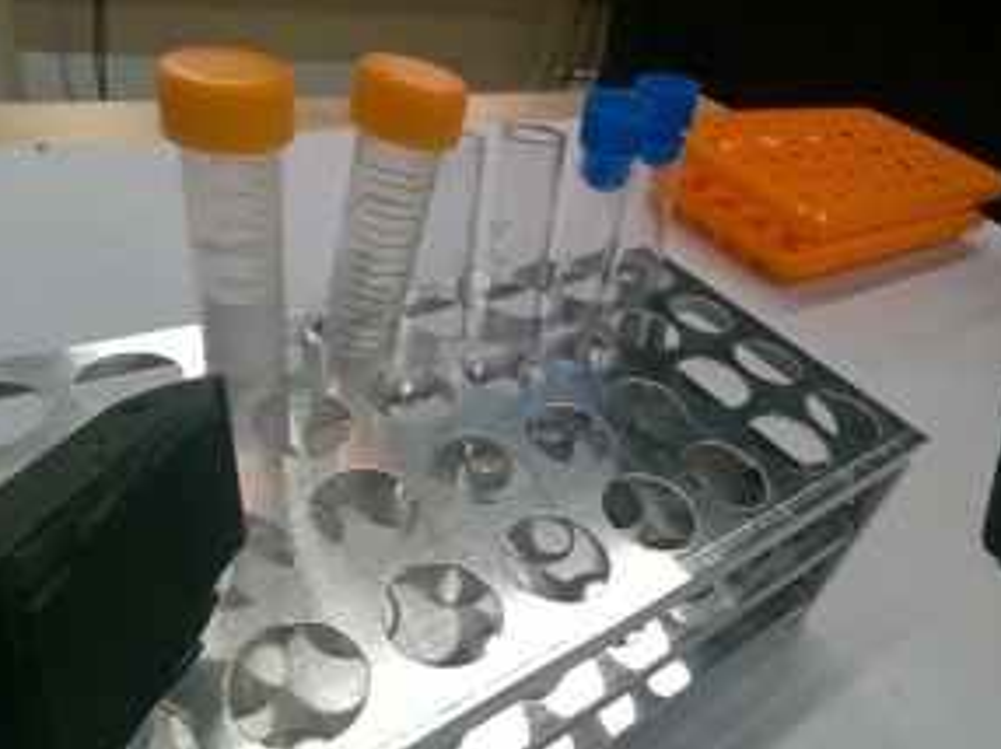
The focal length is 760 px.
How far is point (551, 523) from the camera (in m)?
0.14
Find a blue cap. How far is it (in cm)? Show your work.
Pixel: (617, 110)
Edges: (617, 92), (617, 187)
Size in pixels = 187 - 92 = 95 px
Actual size ~ 2.2 cm
Distance from the camera = focal length * actual size / size in pixels = 760 * 2.2 / 95 = 17.6 cm
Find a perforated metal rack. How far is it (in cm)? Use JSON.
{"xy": [551, 519], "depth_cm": 13.8}
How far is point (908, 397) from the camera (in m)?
0.35
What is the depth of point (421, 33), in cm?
168.9
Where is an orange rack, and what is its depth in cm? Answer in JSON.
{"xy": [824, 187], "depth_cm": 40.7}
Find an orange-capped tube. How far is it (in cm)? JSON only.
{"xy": [225, 85], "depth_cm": 11.4}
